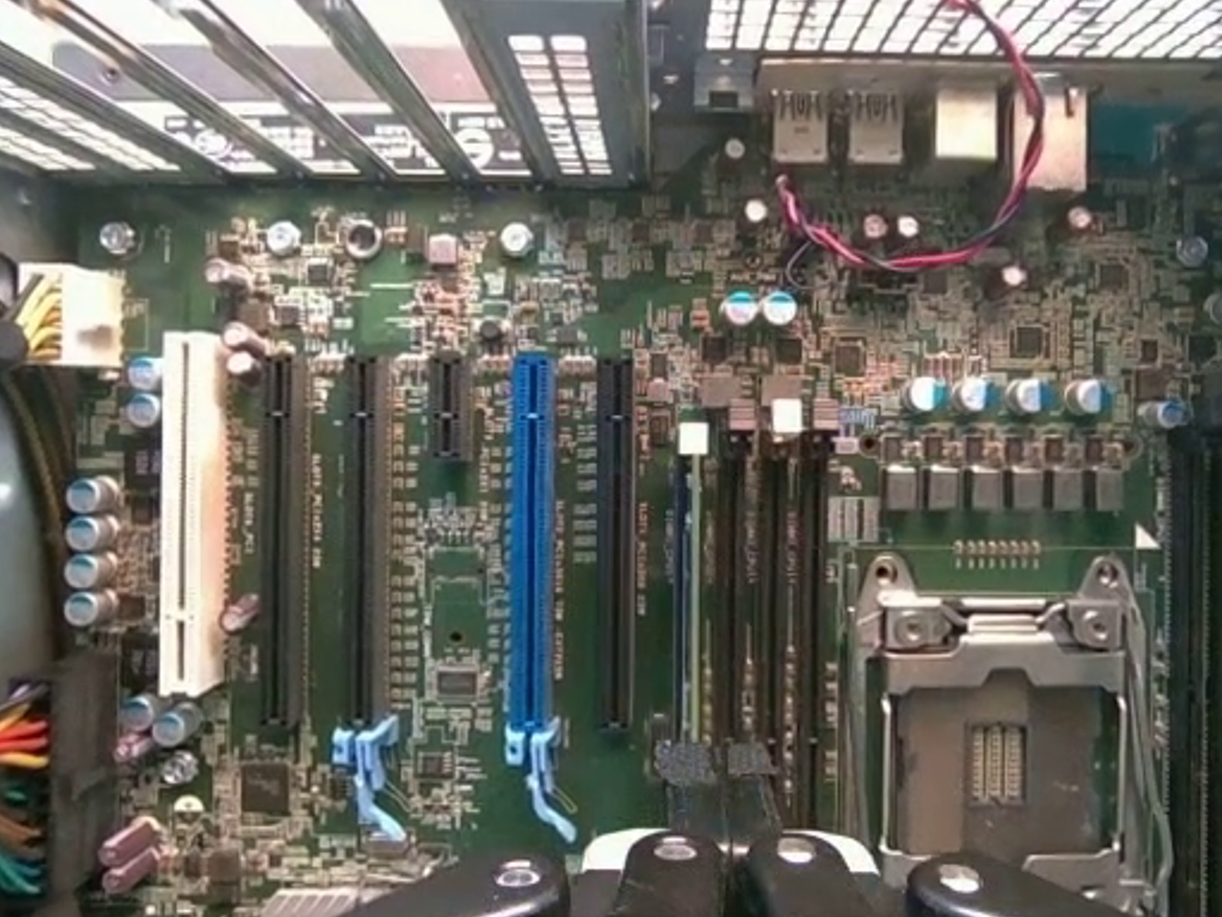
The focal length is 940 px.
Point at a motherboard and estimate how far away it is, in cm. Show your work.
Location: (507, 493)
Edge pixels: (72, 568), (1180, 509)
Apparent size = √((1180 − 72)² + (568 − 509)²) = 1110 px
Physical size ≈ 27.7 cm
Depth = focal length × physical size ÷ apparent size = 940 × 27.7 ÷ 1110 = 23.5 cm
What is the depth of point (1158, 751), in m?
0.238
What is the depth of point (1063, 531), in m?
0.239
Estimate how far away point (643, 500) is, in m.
0.238
